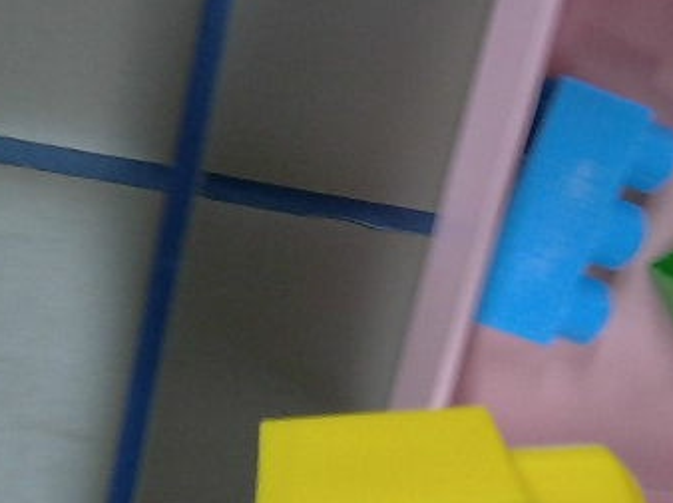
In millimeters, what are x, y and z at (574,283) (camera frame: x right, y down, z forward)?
(89, 12, 339)

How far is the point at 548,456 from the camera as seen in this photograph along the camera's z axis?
15.2 cm

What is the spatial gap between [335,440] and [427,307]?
201 mm

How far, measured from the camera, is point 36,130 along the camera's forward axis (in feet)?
1.15

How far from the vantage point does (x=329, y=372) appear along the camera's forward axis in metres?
0.38

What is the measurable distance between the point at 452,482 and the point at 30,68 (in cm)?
26.6

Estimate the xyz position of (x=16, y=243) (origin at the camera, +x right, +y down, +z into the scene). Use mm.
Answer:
(-120, -3, 357)

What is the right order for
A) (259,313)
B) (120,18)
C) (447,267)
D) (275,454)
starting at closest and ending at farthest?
(275,454)
(447,267)
(120,18)
(259,313)

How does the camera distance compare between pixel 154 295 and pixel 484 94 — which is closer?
pixel 484 94

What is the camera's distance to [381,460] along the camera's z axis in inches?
5.56

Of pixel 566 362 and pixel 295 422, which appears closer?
pixel 295 422

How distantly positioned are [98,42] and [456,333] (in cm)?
17.4

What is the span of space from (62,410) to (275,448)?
24.6 centimetres

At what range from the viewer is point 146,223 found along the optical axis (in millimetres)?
359

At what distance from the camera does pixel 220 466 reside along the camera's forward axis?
0.38 metres

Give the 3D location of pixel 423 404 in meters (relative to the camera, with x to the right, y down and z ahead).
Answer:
(0.029, 0.051, 0.305)

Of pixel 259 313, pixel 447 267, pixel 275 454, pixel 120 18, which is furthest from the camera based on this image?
pixel 259 313

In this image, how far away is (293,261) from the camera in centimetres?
36.6

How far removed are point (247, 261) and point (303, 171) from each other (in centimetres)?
4.1

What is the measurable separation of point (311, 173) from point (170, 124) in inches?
2.21

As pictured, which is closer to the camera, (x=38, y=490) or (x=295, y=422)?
(x=295, y=422)

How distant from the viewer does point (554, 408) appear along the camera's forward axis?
1.257ft

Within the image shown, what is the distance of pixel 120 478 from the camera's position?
1.235 feet
